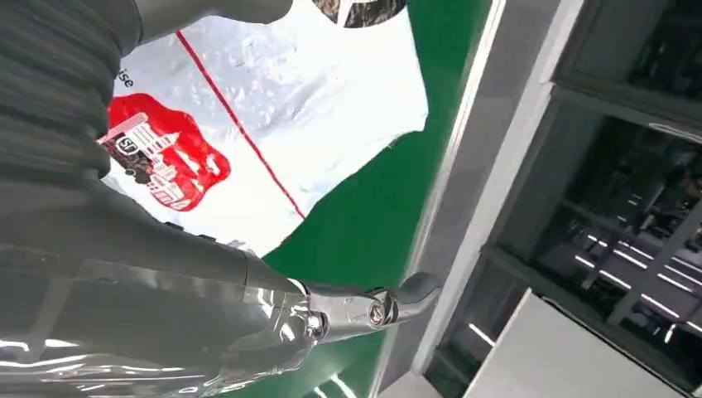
[INFO] depth reading for the spot at x=127, y=147: 27 centimetres
[INFO] depth reading for the spot at x=209, y=70: 27 centimetres
[INFO] depth reading for the spot at x=478, y=257: 304 centimetres
